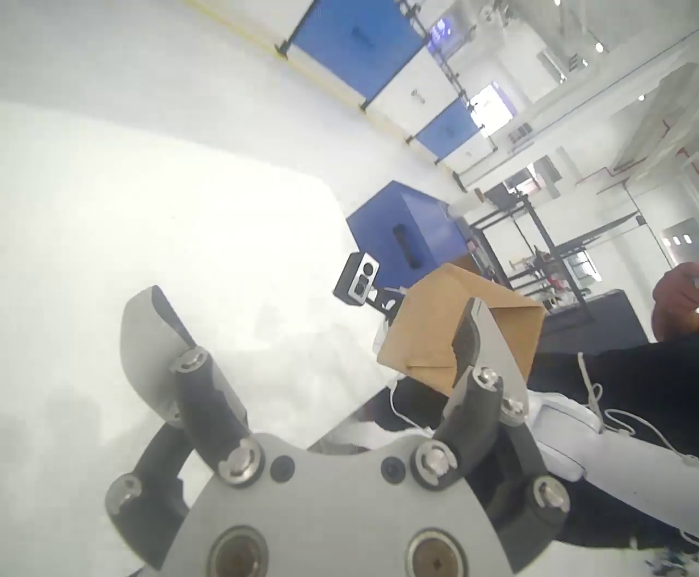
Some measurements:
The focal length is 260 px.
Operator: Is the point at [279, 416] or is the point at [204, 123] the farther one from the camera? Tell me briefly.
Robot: The point at [204, 123], by depth.
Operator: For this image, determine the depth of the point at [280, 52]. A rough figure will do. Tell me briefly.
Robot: About 2.6m.
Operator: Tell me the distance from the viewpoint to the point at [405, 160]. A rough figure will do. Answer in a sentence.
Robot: The depth is 4.2m.
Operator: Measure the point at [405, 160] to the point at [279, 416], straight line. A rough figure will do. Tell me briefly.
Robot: Just about 4.5m.
